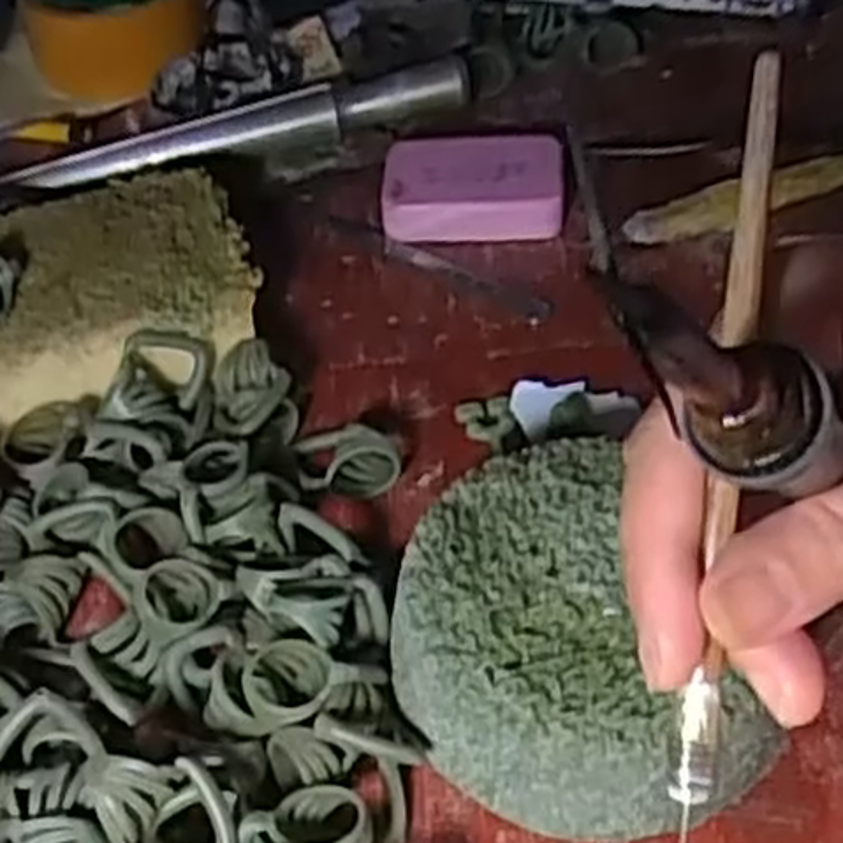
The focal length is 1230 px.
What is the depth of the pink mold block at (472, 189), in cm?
49.4
